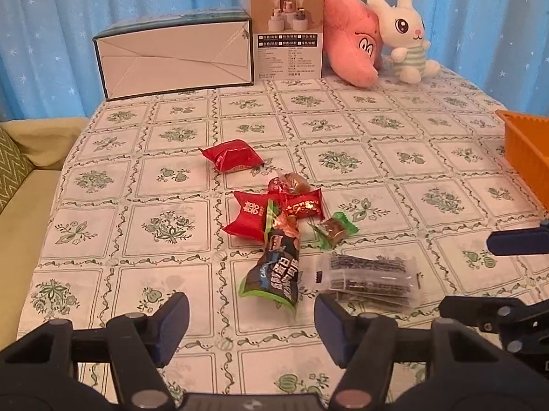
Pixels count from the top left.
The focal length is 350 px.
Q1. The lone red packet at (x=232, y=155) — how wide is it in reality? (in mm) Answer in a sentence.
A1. The width across the lone red packet at (x=232, y=155) works out to 36 millimeters.

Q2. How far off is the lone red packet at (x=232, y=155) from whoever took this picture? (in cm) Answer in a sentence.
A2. The range from the camera to the lone red packet at (x=232, y=155) is 39.3 centimeters.

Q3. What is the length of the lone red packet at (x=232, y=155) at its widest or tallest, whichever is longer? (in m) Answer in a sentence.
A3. End to end, the lone red packet at (x=232, y=155) spans about 0.056 meters.

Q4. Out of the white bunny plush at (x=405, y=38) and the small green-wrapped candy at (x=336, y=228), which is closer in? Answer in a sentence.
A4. The nearer to the camera, of the white bunny plush at (x=405, y=38) and the small green-wrapped candy at (x=336, y=228), is the small green-wrapped candy.

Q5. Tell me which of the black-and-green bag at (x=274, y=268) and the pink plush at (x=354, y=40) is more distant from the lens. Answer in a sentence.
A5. Comparing the black-and-green bag at (x=274, y=268) with the pink plush at (x=354, y=40), the object at greater depth is the pink plush.

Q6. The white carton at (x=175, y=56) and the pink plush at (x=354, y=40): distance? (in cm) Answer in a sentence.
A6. The distance separating the white carton at (x=175, y=56) and the pink plush at (x=354, y=40) is roughly 33.5 centimeters.

